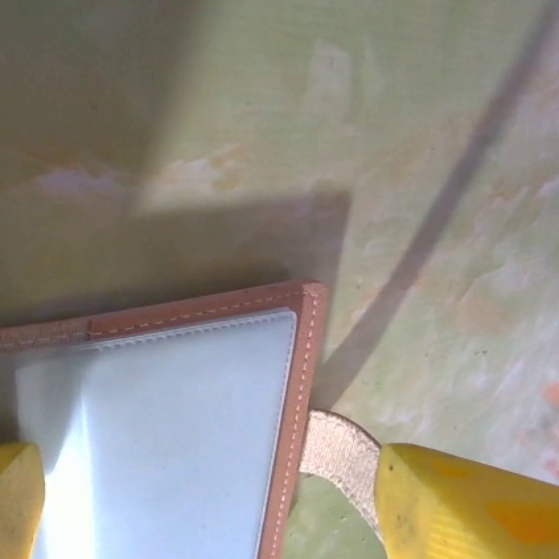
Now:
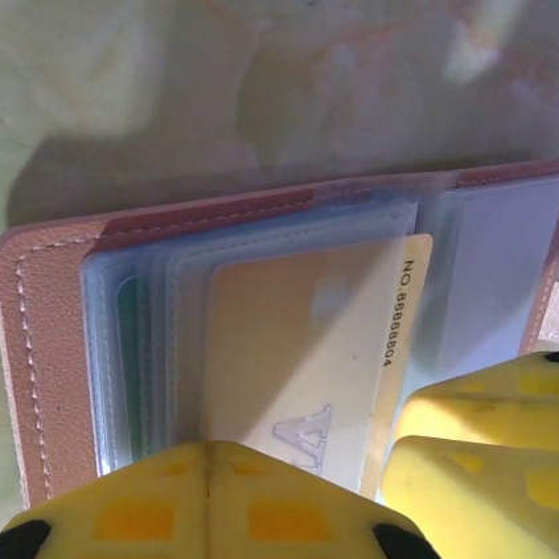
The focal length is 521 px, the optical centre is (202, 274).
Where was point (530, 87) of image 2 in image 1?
[93, 174]
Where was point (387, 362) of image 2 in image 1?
out of view
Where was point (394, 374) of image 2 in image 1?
out of view
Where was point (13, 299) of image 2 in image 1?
out of view
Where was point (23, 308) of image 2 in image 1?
out of view
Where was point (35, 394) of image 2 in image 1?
out of view
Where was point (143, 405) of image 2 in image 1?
out of view
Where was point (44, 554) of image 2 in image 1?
on the gripper
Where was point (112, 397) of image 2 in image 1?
out of view
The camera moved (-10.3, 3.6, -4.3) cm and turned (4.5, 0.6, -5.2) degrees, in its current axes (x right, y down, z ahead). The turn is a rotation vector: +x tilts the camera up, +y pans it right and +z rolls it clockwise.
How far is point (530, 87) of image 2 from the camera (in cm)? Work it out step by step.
Match in image 1: (93, 174)
Lens distortion: small
Corrected for the turn = (93, 174) rotated by (-4.5, -0.6, 5.2) degrees = (96, 206)
Disparity in x = 96 - 530 = -434 px
Pixels from centre = 96 - 202 = -106 px
Depth = (focal length * move right - pixels from centre * move ahead) / disparity = (521 * (-10.3) - (-106) * (-4.3)) / (-434) = (-5366.3 - 455.8) / (-434) = -5822.1 / (-434) = 13.4 cm
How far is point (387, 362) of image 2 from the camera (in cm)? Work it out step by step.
Match in image 1: out of view, so can't triangulate
Depth by eye ≈ 11.4 cm
